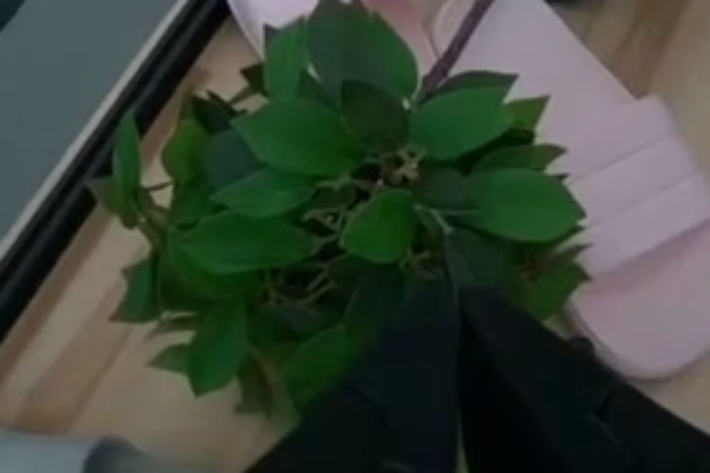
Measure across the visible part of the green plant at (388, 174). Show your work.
True size ≈ 18.8 cm
Opposite edges: (125, 272), (538, 119)
Apparent size = √((538 − 125)² + (272 − 119)²) = 440 px
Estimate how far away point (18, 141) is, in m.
1.568
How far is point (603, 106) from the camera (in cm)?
45.9
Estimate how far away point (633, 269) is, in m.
0.404
